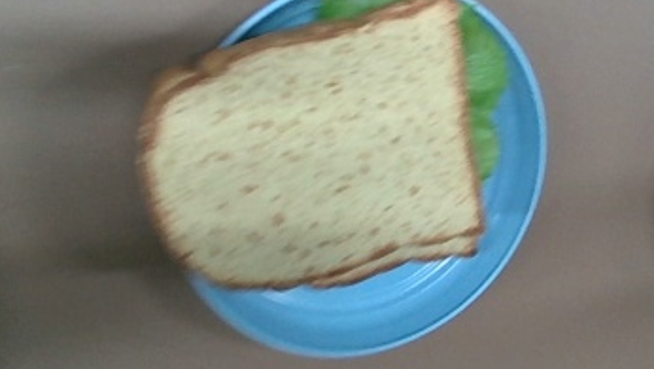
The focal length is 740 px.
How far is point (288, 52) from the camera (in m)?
0.305
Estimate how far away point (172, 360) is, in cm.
38.0
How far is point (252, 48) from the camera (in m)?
0.304
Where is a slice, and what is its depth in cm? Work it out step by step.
Pixel: (305, 158)
Edges: (150, 196), (467, 118)
Size in the image = sqrt((467 - 150)^2 + (196 - 118)^2) = 326 px
Physical size ≈ 14.4 cm
Distance = focal length * physical size / size in the image = 740 * 14.4 / 326 = 32.7 cm
